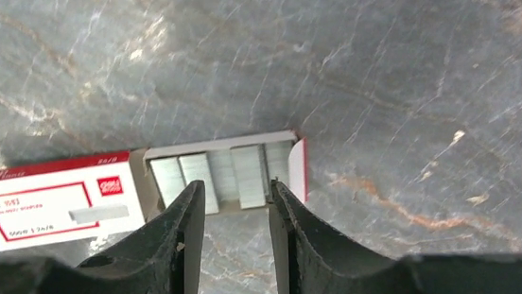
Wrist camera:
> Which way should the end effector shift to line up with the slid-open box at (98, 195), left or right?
Left, as far as I can tell.
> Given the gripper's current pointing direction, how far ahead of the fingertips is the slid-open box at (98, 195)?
Roughly 7 millimeters.
